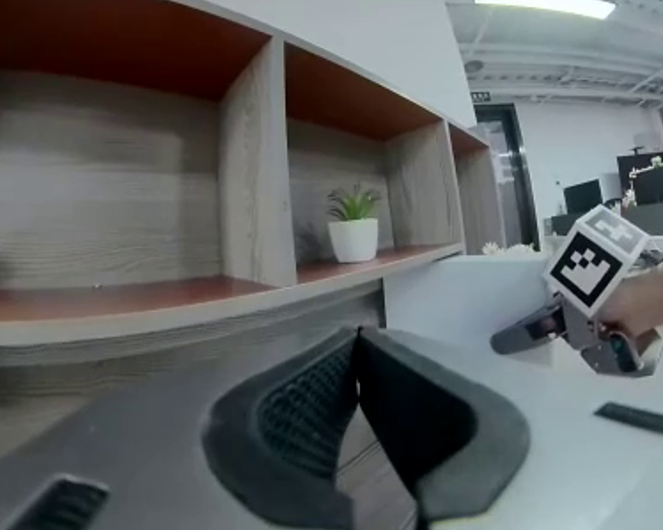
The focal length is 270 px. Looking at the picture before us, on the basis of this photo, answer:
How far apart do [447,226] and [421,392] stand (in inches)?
14.50

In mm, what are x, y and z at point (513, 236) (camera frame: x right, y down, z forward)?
(2394, -278, 3092)

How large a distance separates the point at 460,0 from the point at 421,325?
2.285m

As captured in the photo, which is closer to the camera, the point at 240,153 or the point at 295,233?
the point at 240,153

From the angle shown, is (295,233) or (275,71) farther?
(295,233)

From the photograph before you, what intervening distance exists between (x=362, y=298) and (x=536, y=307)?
248 mm

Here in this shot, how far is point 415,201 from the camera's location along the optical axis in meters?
0.434

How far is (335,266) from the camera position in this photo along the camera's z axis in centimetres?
28.0

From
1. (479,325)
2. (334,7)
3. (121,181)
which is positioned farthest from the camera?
(334,7)

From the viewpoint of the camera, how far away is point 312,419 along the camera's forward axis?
0.089 m

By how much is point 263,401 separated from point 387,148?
0.478 m

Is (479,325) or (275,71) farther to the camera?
(479,325)

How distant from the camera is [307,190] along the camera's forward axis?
36.0 centimetres

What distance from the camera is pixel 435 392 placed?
2.91 inches

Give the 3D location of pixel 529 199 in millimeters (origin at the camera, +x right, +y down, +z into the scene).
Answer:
(2593, -746, 2903)

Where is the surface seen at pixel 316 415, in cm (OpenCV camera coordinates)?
(-0.6, 5.2, 9.1)

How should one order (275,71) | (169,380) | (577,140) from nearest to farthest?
(275,71) → (169,380) → (577,140)

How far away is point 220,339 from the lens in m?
0.291

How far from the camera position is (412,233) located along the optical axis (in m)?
0.451

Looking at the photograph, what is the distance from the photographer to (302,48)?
186 millimetres

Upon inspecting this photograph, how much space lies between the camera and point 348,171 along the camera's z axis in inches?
16.15

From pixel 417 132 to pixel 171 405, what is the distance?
51.0 cm

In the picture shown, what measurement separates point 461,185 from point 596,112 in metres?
4.187
